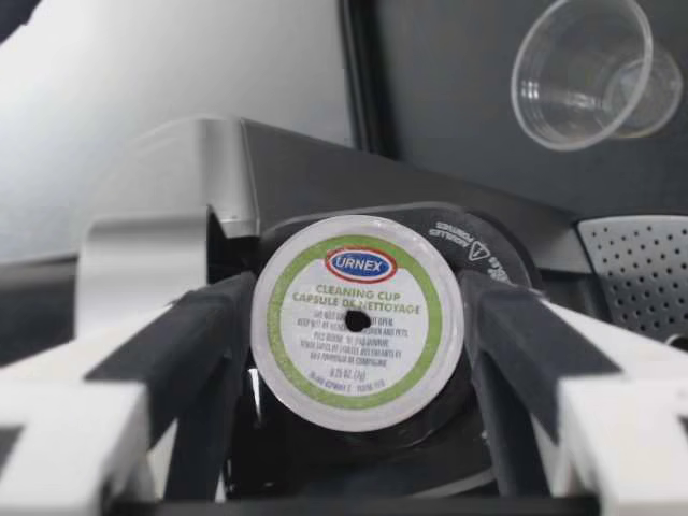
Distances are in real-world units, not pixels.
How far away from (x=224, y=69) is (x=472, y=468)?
60.5 centimetres

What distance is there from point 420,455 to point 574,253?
0.259 m

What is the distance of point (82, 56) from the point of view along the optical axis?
0.662m

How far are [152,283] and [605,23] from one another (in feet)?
1.138

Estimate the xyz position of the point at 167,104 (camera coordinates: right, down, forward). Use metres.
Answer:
(-0.196, -0.149, 0.679)

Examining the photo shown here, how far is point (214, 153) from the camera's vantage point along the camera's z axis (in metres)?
0.315

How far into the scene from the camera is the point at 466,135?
1.864 feet

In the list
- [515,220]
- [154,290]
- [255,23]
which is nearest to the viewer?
[154,290]

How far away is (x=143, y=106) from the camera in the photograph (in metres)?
0.666

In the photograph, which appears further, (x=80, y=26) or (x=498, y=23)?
(x=80, y=26)

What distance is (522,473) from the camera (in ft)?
0.325

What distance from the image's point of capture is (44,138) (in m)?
0.619

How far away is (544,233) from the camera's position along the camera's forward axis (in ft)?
1.376

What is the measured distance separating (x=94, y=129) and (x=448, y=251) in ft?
1.707

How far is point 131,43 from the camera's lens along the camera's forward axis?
2.244 ft

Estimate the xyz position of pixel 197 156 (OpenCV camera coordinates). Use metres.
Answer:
(-0.078, -0.046, 0.319)

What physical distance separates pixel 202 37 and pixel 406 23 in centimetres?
22.6

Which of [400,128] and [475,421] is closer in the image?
[475,421]

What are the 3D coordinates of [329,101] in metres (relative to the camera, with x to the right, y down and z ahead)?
(-0.037, -0.157, 0.703)

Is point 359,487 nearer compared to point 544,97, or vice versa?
point 359,487

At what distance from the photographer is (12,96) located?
624mm

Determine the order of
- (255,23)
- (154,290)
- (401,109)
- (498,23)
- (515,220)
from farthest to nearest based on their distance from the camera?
(255,23)
(401,109)
(498,23)
(515,220)
(154,290)

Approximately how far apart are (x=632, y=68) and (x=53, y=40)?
1.730ft
